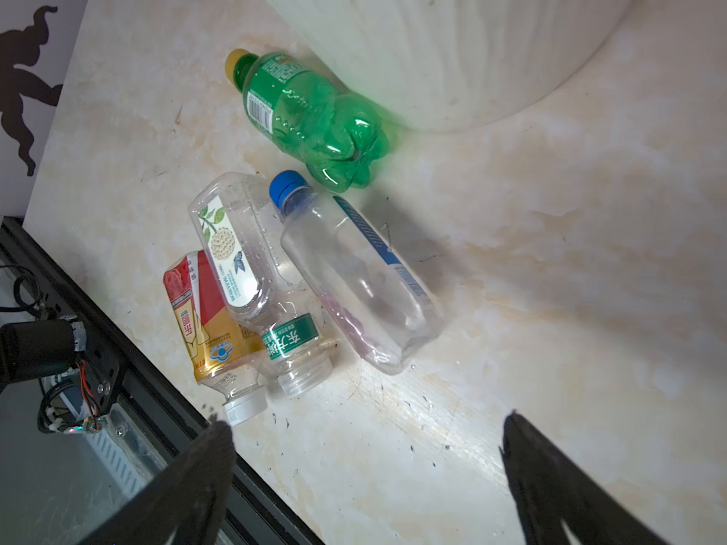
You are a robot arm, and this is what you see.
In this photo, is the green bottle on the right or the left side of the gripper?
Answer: left
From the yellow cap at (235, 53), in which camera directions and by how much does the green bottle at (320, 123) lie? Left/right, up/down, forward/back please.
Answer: 3.1 in to the right; 3.0 in down; 2.1 in back
